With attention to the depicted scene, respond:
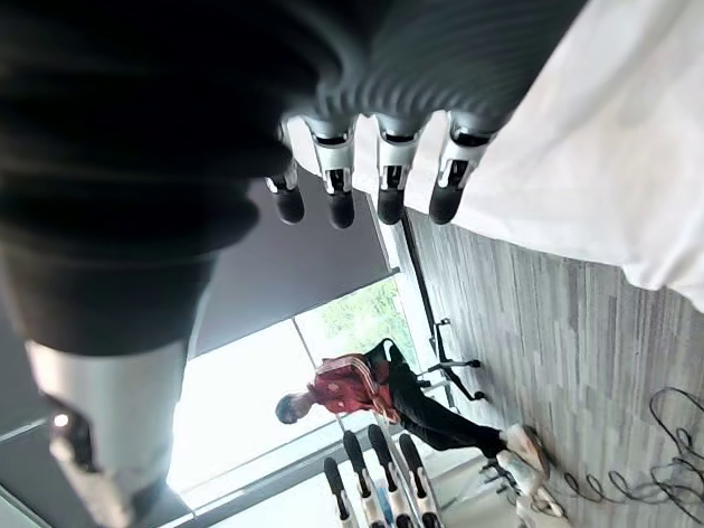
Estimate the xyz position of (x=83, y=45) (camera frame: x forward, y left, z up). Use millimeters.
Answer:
(47, 36, 30)

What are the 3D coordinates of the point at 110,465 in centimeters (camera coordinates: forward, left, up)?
(8.4, 6.1, -5.1)

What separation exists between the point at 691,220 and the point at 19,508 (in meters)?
3.425

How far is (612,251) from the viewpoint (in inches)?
10.79

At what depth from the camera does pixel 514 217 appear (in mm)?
325

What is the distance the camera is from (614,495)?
51.42 inches

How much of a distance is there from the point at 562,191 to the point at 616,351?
3.438 feet

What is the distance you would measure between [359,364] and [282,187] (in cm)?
193.9

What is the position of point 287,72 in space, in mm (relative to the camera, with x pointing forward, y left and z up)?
(62, 11, 33)

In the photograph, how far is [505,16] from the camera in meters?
0.068

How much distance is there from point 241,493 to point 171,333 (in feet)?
8.780

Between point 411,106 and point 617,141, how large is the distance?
0.681ft

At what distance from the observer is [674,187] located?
0.216 metres

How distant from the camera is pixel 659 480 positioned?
1074 millimetres

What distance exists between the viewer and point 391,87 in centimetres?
8.0

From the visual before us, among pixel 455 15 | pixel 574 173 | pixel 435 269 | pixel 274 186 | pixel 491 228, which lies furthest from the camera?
pixel 435 269

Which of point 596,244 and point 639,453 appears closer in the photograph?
point 596,244

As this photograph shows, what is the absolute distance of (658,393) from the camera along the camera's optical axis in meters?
0.974

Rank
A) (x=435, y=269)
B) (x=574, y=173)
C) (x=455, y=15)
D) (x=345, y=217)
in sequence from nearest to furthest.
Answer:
(x=455, y=15) → (x=345, y=217) → (x=574, y=173) → (x=435, y=269)

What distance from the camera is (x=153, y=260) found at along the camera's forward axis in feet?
0.237

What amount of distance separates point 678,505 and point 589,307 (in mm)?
637

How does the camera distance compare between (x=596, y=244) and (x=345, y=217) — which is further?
(x=596, y=244)

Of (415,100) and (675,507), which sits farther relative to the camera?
(675,507)
